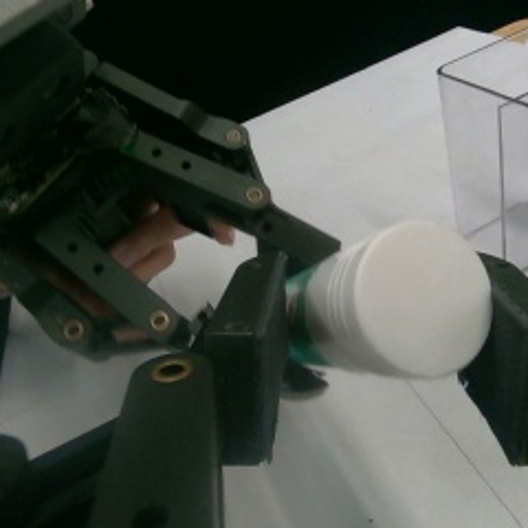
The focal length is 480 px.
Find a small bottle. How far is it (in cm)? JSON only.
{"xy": [390, 304], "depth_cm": 8.5}
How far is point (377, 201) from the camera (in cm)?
32.7
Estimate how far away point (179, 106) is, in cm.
15.6
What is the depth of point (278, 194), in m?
0.363
